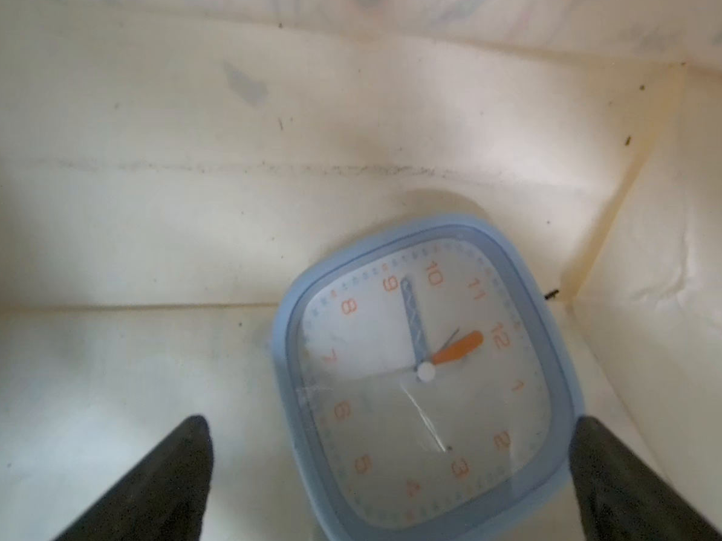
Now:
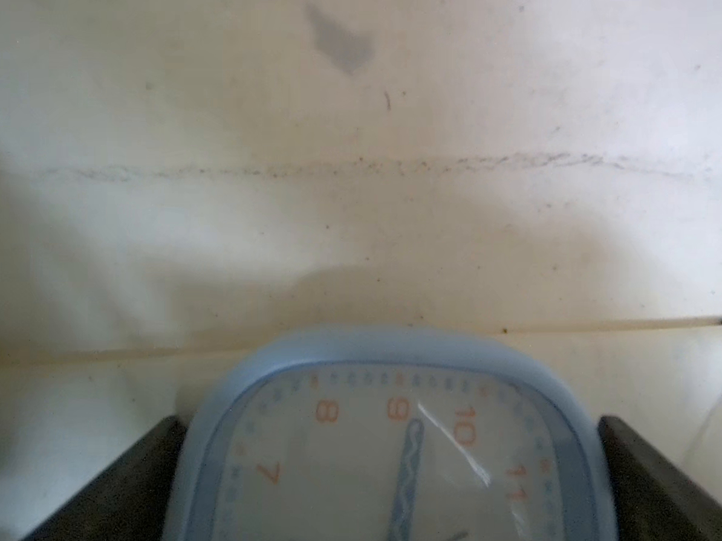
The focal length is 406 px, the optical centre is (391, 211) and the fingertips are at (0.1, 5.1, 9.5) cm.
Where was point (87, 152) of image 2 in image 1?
[69, 148]
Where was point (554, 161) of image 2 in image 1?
[402, 171]
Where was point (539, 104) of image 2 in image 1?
[384, 132]
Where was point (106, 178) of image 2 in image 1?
[81, 168]
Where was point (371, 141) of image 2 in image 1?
[270, 150]
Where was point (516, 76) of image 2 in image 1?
[366, 112]
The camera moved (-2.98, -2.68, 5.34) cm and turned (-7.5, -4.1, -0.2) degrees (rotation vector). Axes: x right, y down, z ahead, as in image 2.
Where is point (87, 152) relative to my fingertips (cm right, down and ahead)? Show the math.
In image 1: (69, 148)
Lens distortion: small
With the camera's turn undone = (69, 148) rotated by (7.5, 4.1, 0.2) degrees = (106, 96)
Parallax in y = 96 - 152 = -56 px
Pixels from centre = 96 - 211 = -115 px
Depth = (focal length * move down - pixels from centre * move ahead) / parallax = (406 * (-2.68) - (-115) * 5.34) / (-56) = (-1088.08 - (-614.1)) / (-56) = -473.98 / (-56) = 8.5 cm
Right of the camera = (x - centre x) * depth / focal length = (87 - 391) * 8.5 / 406 = -6.4 cm
Down from the camera = (y - centre y) * depth / focal length = (152 - 211) * 8.5 / 406 = -1.2 cm
Offset = (right, down, depth) - fingertips = (-6.4, -1.2, 8.5) - (0.1, 5.1, 9.5) = (-6.5, -6.3, -1.0) cm
Between the fingers? no
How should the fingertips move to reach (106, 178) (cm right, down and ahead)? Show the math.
In image 1: (81, 168)
Lens distortion: small
With the camera's turn undone = (81, 168) rotated by (7.5, 4.1, 0.2) degrees = (119, 116)
Parallax in y = 116 - 178 = -62 px
Pixels from centre = 116 - 211 = -95 px
Depth = (focal length * move down - pixels from centre * move ahead) / parallax = (406 * (-2.68) - (-95) * 5.34) / (-62) = (-1088.08 - (-507.3)) / (-62) = -580.78 / (-62) = 9.4 cm
Right of the camera = (x - centre x) * depth / focal length = (106 - 391) * 9.4 / 406 = -6.6 cm
Down from the camera = (y - centre y) * depth / focal length = (178 - 211) * 9.4 / 406 = -0.8 cm
Offset = (right, down, depth) - fingertips = (-6.6, -0.8, 9.4) - (0.1, 5.1, 9.5) = (-6.7, -5.9, -0.1) cm
Between the fingers? no
